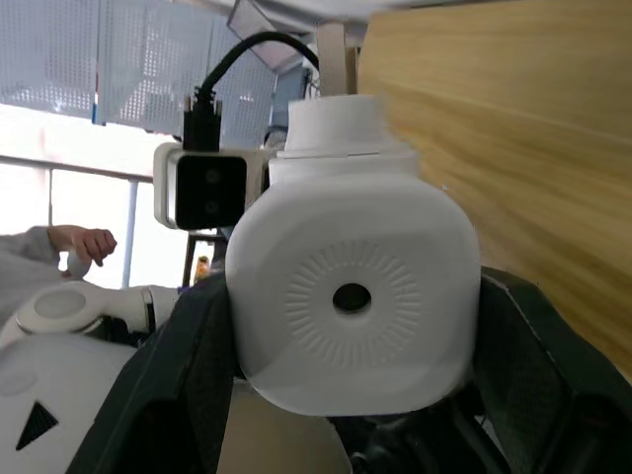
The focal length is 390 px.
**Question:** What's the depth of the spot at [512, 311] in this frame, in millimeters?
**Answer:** 73 millimeters

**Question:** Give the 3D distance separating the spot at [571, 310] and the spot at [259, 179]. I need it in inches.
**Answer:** 9.7 inches

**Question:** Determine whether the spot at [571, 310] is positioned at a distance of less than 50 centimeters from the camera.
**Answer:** yes

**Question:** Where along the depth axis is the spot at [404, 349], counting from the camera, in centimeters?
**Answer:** 8.7 centimeters

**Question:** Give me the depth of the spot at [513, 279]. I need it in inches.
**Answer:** 3.2 inches

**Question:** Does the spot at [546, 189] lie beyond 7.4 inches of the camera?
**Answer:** yes

